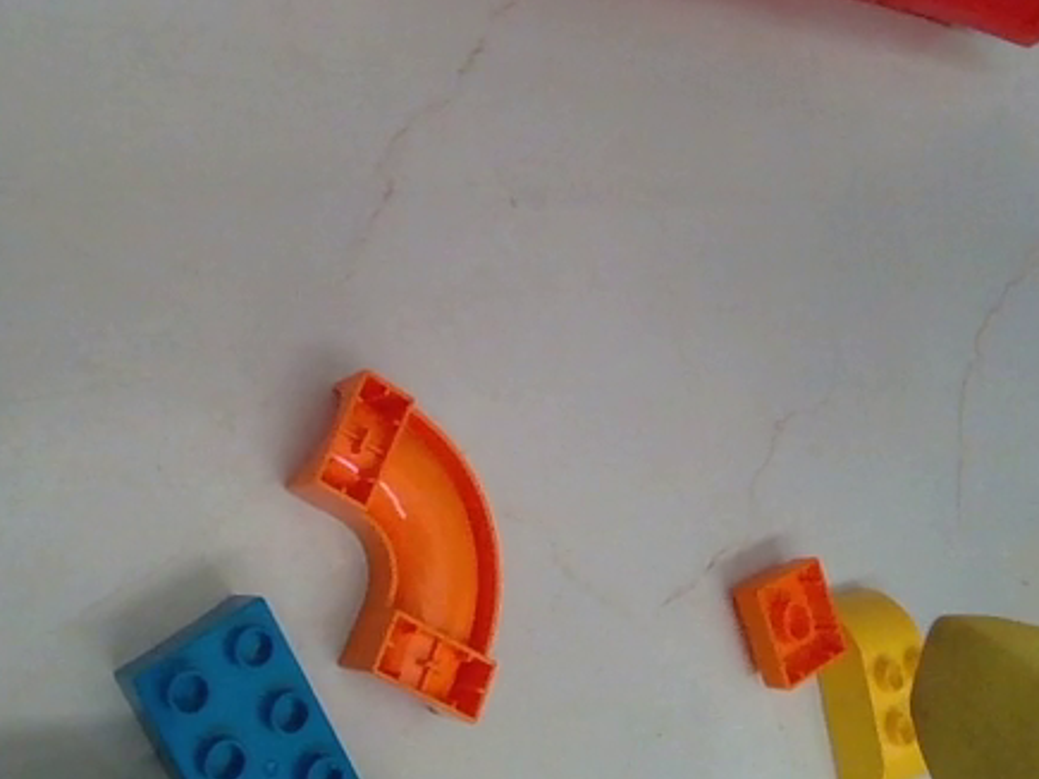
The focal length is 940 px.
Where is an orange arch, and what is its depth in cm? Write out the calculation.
Location: (409, 546)
Edges: (356, 373), (451, 714)
Span in the image = sqrt((451 - 356)**2 + (714 - 373)**2) = 354 px
Actual span ~ 8.4 cm
Distance from the camera = focal length * actual span / span in the image = 940 * 8.4 / 354 = 22.3 cm
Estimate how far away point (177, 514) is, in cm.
21.9
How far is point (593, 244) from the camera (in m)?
0.30
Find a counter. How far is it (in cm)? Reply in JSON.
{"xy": [142, 106], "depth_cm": 23.8}
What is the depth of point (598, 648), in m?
0.27
